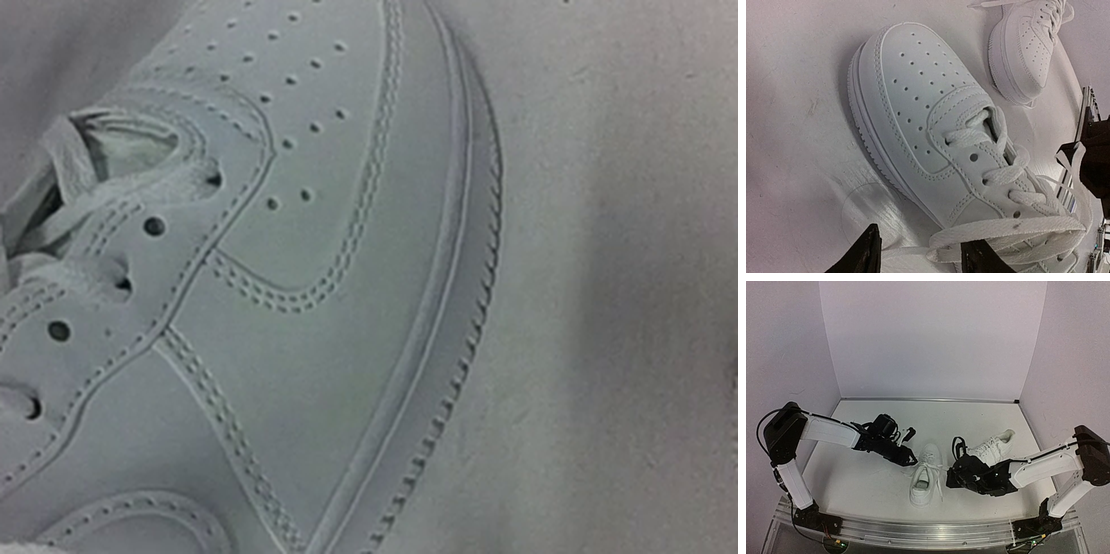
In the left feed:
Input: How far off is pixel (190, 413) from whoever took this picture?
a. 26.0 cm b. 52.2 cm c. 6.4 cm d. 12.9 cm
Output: d
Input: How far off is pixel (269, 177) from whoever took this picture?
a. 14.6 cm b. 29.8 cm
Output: a
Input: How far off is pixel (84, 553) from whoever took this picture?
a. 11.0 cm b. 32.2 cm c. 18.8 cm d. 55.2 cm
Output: a
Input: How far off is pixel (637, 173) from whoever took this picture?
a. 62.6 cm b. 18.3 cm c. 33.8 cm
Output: b
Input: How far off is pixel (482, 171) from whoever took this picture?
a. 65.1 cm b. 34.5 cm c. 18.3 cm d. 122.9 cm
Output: c
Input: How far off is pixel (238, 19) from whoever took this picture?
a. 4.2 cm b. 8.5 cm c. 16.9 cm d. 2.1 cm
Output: c
